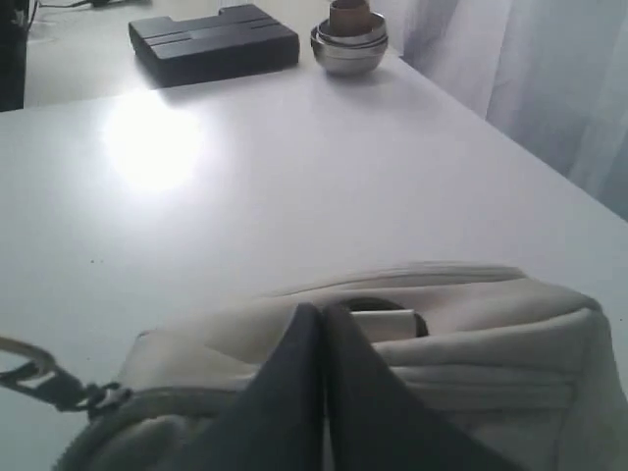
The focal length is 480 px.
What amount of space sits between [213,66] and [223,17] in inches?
6.67

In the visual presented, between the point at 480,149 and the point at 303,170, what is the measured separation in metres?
0.264

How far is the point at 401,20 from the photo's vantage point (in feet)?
3.542

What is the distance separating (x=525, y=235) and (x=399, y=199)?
15.0cm

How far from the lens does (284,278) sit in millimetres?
498

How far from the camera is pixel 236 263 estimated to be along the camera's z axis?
1.683ft

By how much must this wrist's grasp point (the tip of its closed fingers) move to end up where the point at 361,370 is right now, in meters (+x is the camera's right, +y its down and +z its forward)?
(0.007, -0.006, -0.035)

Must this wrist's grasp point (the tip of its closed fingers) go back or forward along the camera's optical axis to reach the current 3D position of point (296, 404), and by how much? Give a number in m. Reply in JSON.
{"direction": "back", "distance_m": 0.044}

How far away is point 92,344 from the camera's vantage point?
43.3 centimetres

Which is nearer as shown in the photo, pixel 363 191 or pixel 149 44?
pixel 363 191

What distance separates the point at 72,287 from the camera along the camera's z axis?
1.586ft

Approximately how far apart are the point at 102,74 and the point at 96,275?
0.517 meters

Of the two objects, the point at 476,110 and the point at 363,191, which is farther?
the point at 476,110

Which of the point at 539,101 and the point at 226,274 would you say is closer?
the point at 226,274

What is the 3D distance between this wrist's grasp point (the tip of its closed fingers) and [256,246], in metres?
0.418

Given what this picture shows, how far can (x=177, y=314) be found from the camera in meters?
0.458

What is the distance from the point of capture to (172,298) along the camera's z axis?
18.66 inches

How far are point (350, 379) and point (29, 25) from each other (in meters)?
1.214

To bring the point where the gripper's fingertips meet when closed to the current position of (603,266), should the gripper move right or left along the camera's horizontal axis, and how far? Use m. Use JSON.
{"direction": "right", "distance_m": 0.316}

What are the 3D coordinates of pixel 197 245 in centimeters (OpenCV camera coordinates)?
(-12.7, 3.4, 53.3)

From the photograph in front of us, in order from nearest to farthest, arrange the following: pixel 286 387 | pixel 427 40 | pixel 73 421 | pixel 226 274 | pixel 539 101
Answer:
pixel 286 387, pixel 73 421, pixel 226 274, pixel 539 101, pixel 427 40

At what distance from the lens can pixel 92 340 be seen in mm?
436

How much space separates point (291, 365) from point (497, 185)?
0.606 metres

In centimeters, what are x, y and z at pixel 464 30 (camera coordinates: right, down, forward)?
(28.9, -34.9, 92.5)

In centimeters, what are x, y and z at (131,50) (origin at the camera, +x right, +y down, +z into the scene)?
(-35.7, -32.5, 96.4)

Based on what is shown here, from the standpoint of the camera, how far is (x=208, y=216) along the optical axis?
572 mm

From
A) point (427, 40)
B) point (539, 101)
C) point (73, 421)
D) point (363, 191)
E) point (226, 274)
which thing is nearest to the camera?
point (73, 421)
